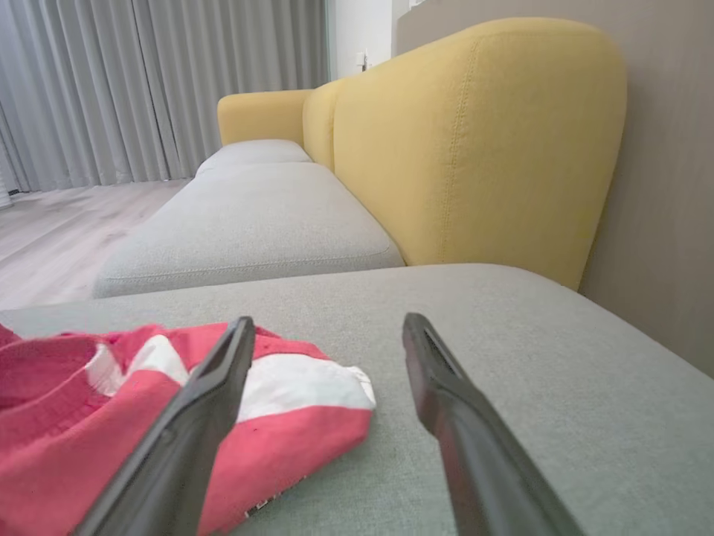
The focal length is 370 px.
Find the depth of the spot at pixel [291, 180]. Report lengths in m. 1.144 m
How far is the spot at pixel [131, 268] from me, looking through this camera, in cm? 58.9 cm
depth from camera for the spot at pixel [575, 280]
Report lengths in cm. 70.8 cm
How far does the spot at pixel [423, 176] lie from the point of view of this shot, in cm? 65.3 cm
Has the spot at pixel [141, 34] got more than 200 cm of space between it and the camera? Yes
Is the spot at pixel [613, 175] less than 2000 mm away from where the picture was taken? Yes
